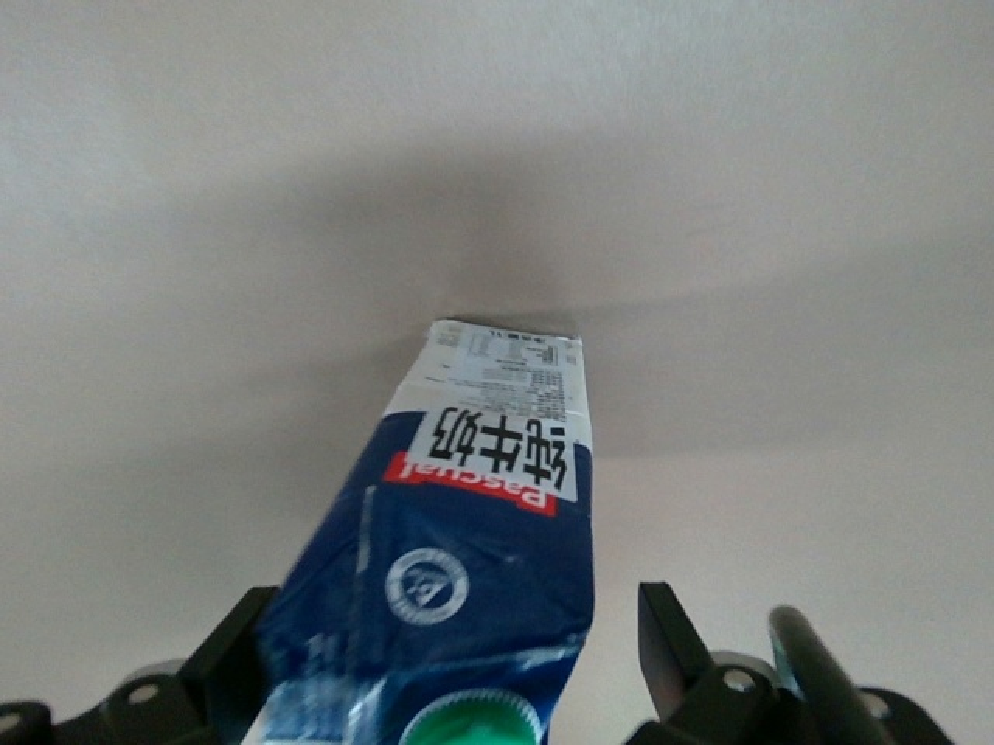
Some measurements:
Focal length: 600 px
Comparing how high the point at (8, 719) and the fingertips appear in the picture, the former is lower.
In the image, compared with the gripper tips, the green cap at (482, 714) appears lower.
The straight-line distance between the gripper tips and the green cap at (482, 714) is 0.042 m.
